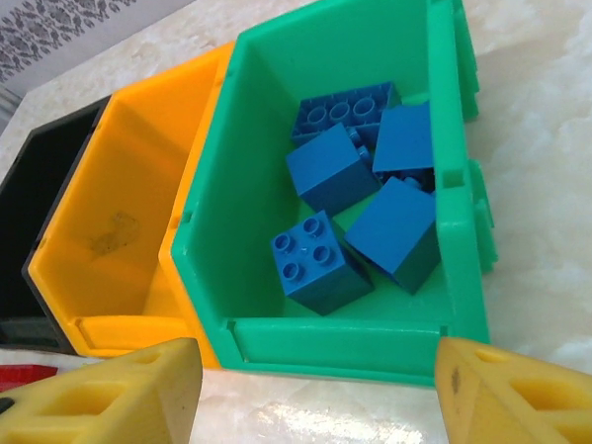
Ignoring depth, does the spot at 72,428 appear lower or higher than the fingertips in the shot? lower
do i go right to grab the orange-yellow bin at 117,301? no
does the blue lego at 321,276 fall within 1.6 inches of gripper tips no
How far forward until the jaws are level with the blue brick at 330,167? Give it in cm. approximately 12.6 centimetres
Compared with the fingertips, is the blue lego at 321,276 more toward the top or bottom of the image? top
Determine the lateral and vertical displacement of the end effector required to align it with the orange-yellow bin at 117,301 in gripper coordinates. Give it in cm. left: 13.3 centimetres / down: 9.4 centimetres
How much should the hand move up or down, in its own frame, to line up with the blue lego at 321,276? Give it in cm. down: 2.7 centimetres
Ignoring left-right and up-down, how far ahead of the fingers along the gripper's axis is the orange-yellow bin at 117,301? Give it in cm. approximately 13.8 centimetres
